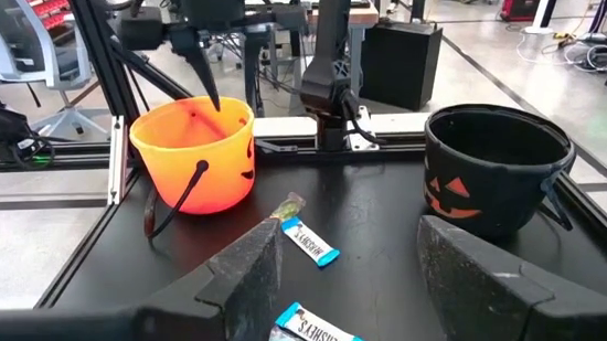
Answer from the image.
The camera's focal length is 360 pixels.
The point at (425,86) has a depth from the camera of 257.6 centimetres.
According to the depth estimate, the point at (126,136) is 62.6 centimetres from the camera.
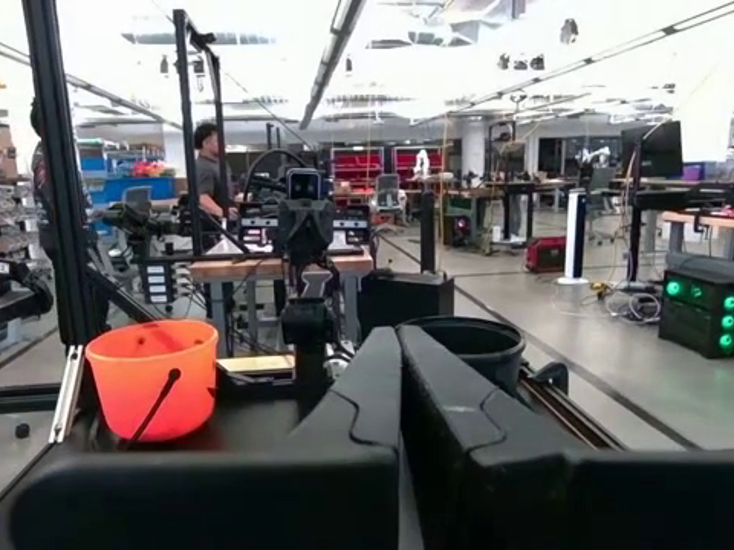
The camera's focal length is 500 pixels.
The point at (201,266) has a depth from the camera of 207.4 centimetres.
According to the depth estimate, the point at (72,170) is 71.8 centimetres from the camera.
